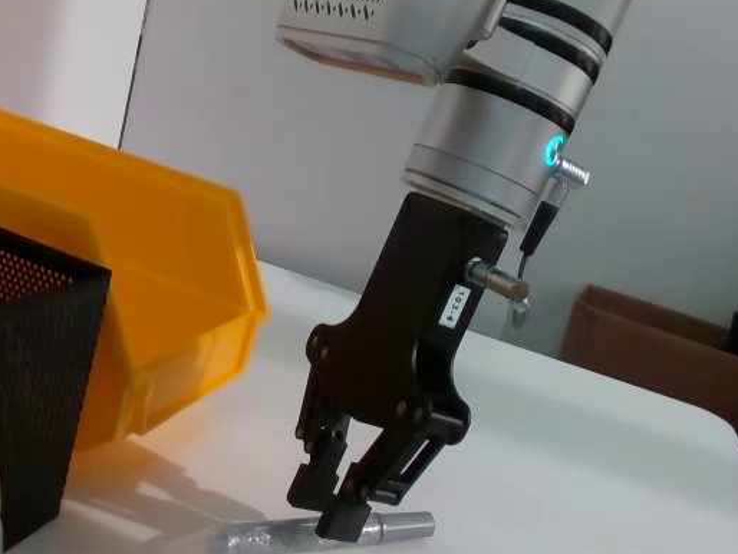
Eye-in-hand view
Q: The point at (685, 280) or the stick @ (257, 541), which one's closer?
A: the stick @ (257, 541)
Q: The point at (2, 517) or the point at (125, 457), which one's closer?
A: the point at (2, 517)
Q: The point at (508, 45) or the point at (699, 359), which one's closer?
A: the point at (508, 45)
